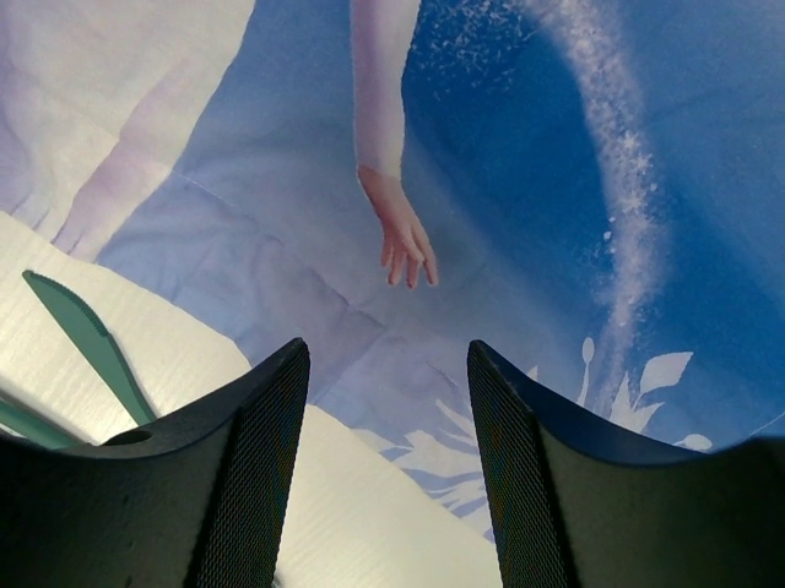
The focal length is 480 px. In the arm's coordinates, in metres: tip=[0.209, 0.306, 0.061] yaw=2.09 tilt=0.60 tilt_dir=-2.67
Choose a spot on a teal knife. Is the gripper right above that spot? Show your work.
Teal knife: pixel (77, 319)
Where the gripper would land: (383, 312)
Gap right in the image ≈ -0.123 m
Gap up in the image ≈ -0.006 m
Image right, in the arm's axes = (cos(yaw), sin(yaw)) = (cos(2.09), sin(2.09)) = (-0.496, 0.868)
Image up, in the arm's axes = (-sin(yaw), cos(yaw)) = (-0.868, -0.496)
Move = gap right × image right + gap up × image up = -0.123 × (-0.496, 0.868) + (-0.006) × (-0.868, -0.496) = (0.066, -0.104) m
Goal = tip + move = (0.209, 0.306) + (0.066, -0.104) = (0.275, 0.202) m
Distance to move = √(0.066² + (-0.104)²) = 0.123 m
Lined up (within 0.02 m)? 0.123 ≥ 0.02, so no
